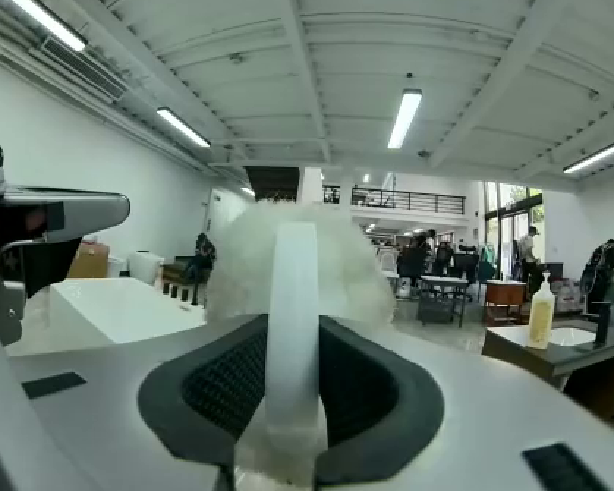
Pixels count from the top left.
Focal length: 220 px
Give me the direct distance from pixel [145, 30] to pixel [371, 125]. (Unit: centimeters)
approx 307.2 centimeters
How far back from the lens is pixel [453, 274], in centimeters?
418.2 centimeters or so.
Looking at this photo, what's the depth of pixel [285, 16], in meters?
That's 1.138 meters.
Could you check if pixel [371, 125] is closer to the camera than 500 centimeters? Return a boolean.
True
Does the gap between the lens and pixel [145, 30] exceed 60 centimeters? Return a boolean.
True
